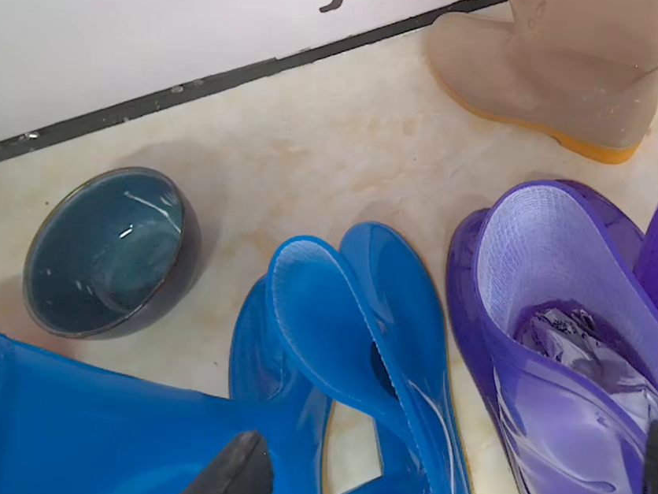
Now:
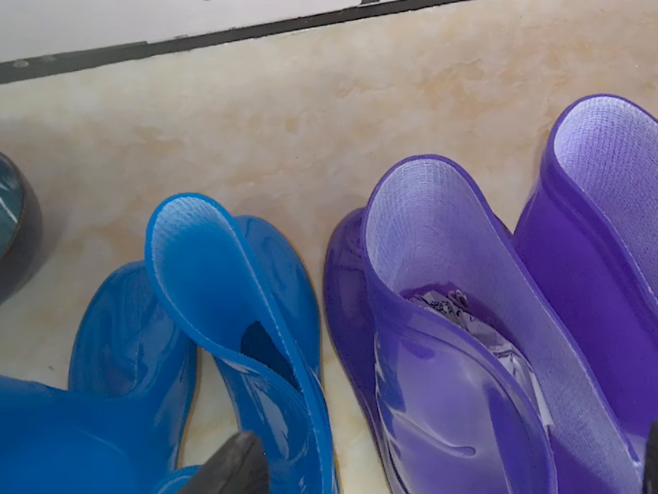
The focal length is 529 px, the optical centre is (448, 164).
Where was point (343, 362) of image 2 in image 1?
[469, 366]
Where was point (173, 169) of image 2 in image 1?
[305, 178]
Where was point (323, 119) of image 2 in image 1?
[439, 119]
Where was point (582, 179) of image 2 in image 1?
out of view
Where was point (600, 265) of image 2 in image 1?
out of view
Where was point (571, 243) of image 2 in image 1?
out of view
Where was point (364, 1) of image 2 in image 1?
out of view
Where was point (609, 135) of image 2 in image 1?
out of view
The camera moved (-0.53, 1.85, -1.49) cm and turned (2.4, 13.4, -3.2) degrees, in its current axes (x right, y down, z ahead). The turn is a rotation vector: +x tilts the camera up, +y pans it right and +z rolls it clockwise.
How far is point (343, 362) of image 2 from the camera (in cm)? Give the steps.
Match in image 1: (469, 366)
Lens distortion: small, but non-square pixels can throw off triangulation
Depth by eye ≈ 41.3 cm
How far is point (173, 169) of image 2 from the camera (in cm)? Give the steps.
Match in image 1: (305, 178)
Lens distortion: small
With the camera's turn undone = (305, 178) rotated by (-2.4, -13.4, 3.2) degrees = (159, 190)
Disparity in y = 190 − 169 = 21 px
Pixels from centre = 190 − 164 = 26 px
Depth = (focal length × move down − pixels from centre × move ahead) / disparity = (529 × 1.85 − 26 × (-1.49)) / 21 = (978.65 − (-38.74)) / 21 = 1017.39 / 21 = 48.4 cm
